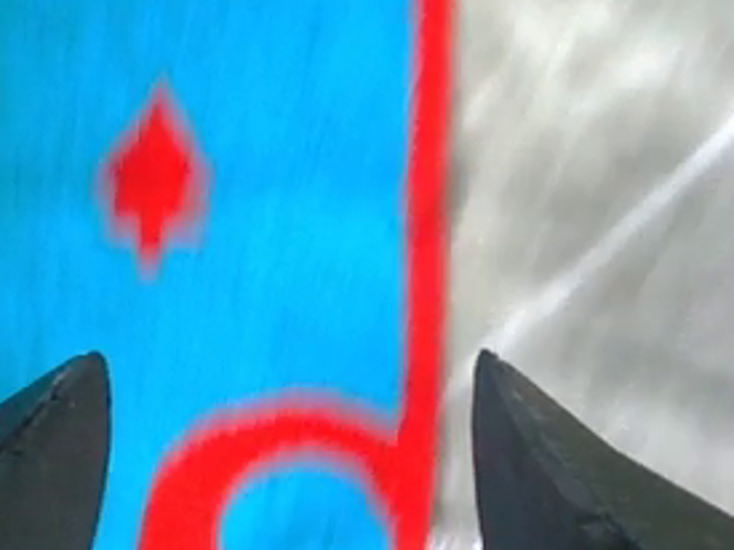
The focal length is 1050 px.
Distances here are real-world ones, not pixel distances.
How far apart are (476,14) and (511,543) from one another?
13.7cm

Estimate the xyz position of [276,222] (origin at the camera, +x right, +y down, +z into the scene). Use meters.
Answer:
(-0.021, -0.012, 0.236)

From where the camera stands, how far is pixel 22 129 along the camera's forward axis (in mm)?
234

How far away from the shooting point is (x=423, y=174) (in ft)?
0.761

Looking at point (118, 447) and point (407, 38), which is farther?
point (118, 447)

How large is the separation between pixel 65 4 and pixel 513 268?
11.5 cm

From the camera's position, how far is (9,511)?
0.335 ft

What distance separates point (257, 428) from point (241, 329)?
24 millimetres

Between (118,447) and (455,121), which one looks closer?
(455,121)

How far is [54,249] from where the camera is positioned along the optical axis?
24.1cm

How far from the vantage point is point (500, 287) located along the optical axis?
237 millimetres

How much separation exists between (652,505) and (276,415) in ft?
0.529

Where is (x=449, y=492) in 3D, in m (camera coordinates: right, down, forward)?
(0.019, 0.051, 0.250)

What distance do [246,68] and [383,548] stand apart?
0.385 ft

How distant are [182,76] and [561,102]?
83 millimetres

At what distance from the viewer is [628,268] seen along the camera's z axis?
234 mm

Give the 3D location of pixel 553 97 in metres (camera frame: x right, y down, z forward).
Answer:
(0.040, -0.038, 0.227)

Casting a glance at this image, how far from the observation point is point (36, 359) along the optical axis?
248 millimetres

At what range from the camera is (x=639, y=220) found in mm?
232

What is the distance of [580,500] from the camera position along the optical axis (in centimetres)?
9.3
